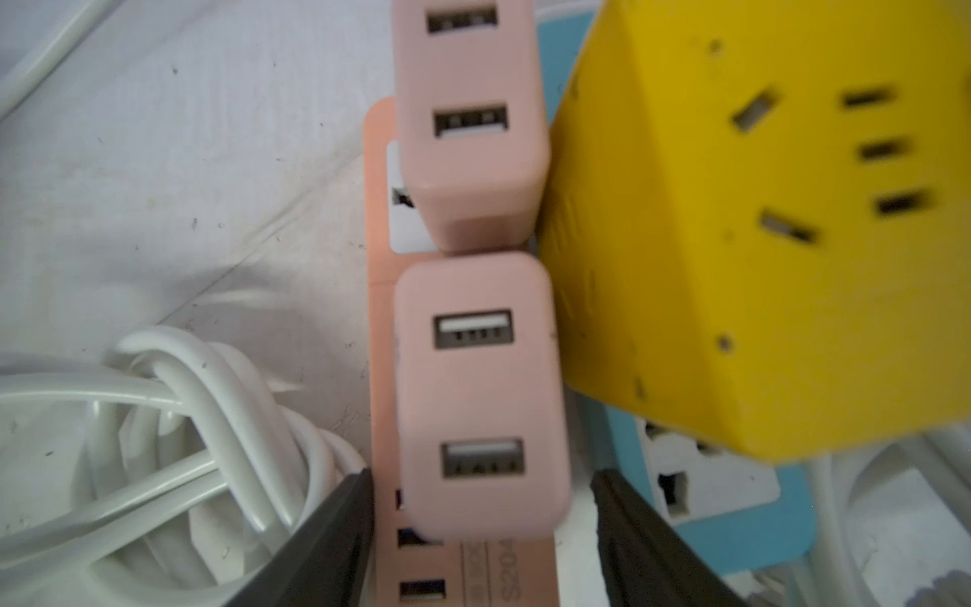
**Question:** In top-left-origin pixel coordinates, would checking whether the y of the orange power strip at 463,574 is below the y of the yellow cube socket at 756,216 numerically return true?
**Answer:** no

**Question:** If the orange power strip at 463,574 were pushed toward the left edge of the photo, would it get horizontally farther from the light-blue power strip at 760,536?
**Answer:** yes

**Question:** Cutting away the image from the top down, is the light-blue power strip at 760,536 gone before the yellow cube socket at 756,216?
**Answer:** no

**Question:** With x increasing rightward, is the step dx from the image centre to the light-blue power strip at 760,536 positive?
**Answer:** yes

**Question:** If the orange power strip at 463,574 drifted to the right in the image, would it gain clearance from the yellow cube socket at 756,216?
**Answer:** no

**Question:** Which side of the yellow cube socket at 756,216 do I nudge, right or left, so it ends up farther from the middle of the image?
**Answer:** left

